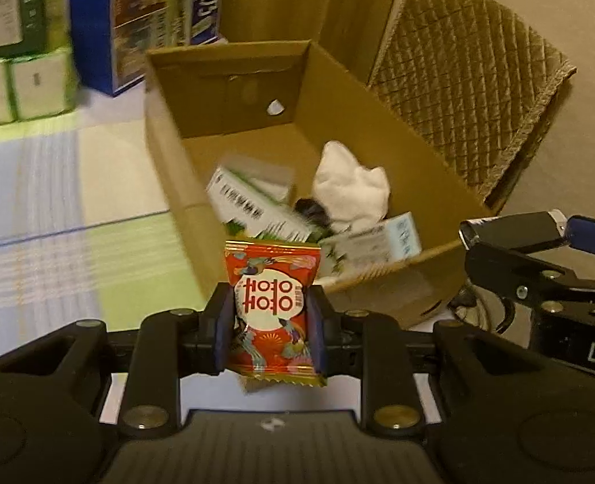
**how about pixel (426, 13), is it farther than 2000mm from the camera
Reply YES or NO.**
NO

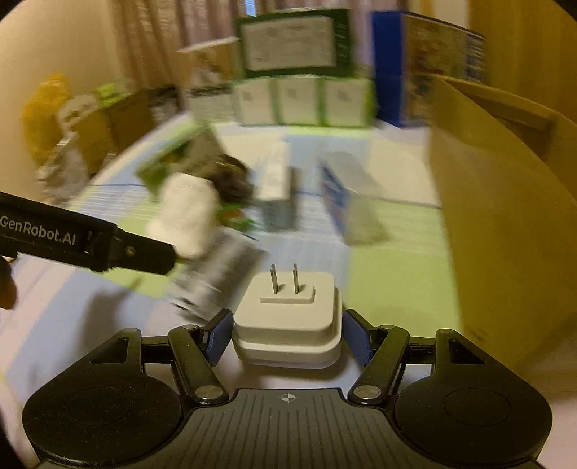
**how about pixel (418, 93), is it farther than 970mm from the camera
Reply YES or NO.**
NO

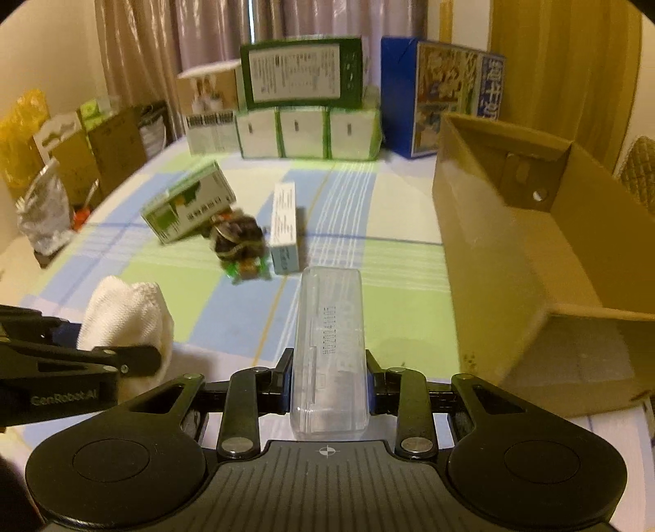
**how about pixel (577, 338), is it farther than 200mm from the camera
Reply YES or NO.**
NO

